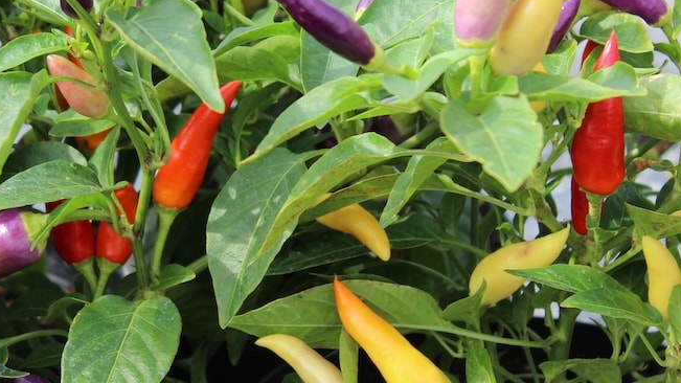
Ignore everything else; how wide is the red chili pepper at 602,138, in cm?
I'd estimate 1.4 centimetres.
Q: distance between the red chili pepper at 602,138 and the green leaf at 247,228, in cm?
It comes to 10.5 centimetres.
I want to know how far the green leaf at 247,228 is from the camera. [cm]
It's 49.2 centimetres away.
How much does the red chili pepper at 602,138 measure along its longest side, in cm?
It's about 4.6 centimetres long.
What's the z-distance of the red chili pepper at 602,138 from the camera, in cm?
Maybe 47.9 centimetres.
